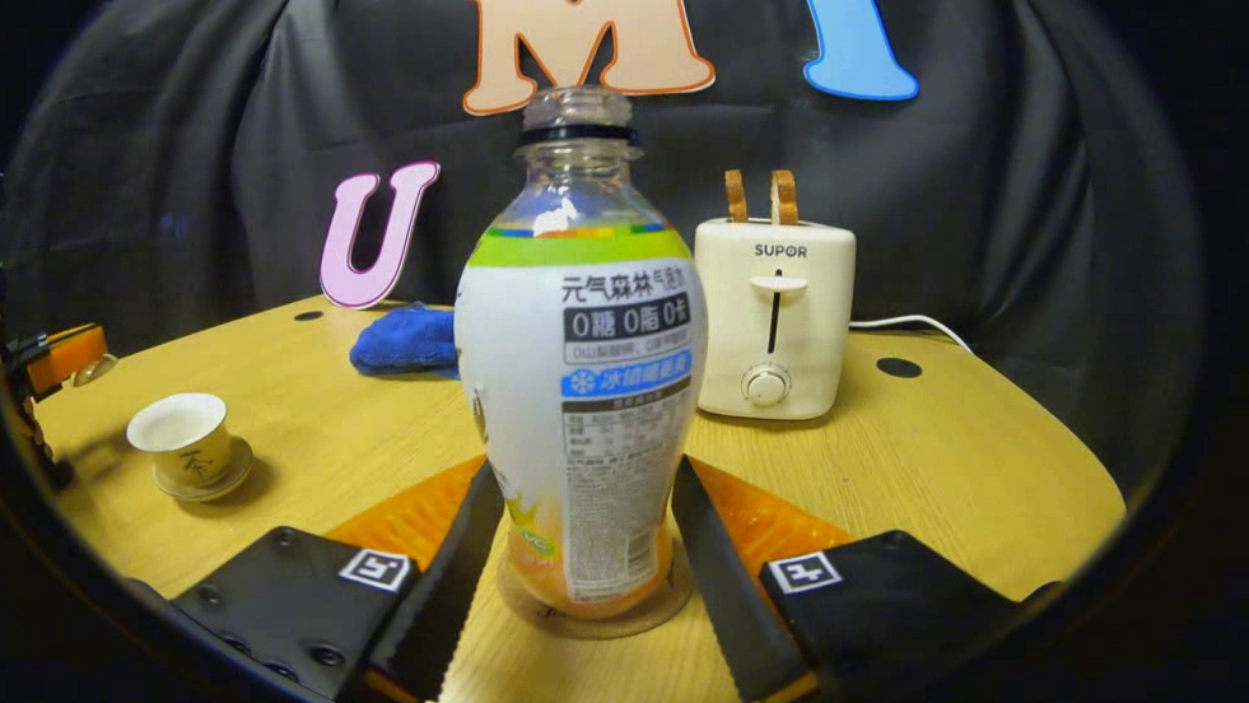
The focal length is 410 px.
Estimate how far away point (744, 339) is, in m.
0.289
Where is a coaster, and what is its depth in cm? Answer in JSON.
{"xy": [667, 599], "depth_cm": 12.5}
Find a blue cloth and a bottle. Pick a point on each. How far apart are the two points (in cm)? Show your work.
Blue cloth: pixel (408, 341), depth ≈ 39.1 cm
Bottle: pixel (577, 293), depth ≈ 8.2 cm
Difference in the image plane ≈ 20.2 cm
Depth difference = 39.1 - 8.2 = 30.9 cm
Distance = √(difference in the image plane² + depth difference²) = √(20.2² + 30.9²) = 36.9 cm
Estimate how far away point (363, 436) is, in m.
0.276
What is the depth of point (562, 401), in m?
0.085
